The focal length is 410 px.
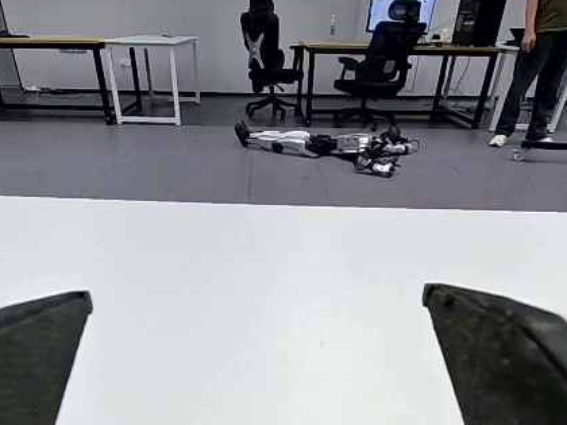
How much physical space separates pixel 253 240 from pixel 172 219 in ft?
0.279

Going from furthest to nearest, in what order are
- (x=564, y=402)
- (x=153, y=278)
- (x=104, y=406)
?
1. (x=153, y=278)
2. (x=104, y=406)
3. (x=564, y=402)

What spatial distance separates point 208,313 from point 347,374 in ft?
0.319

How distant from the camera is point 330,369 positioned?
222 millimetres

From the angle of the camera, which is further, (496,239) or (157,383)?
(496,239)

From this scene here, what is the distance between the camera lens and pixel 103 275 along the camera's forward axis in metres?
0.299

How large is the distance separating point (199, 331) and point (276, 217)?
0.528 feet

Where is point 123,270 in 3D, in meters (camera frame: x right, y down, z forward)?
(-0.122, 0.044, 0.305)

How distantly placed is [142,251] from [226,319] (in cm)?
11.1

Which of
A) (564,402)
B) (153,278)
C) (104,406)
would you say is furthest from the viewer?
(153,278)

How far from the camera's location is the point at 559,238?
1.222 ft

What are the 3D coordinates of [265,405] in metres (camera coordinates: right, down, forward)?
(-0.009, 0.098, 0.200)

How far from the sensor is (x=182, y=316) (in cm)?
25.9

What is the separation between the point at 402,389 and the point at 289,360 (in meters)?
0.063

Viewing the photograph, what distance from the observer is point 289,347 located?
237mm

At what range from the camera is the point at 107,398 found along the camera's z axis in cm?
20.0

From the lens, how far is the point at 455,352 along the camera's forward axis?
86 mm

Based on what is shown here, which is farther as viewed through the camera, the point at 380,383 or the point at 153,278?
the point at 153,278

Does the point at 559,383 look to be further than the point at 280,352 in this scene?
No

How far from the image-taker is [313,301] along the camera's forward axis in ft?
0.907

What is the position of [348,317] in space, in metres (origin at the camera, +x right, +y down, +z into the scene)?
(0.043, 0.069, 0.262)

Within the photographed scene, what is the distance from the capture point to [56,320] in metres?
0.081
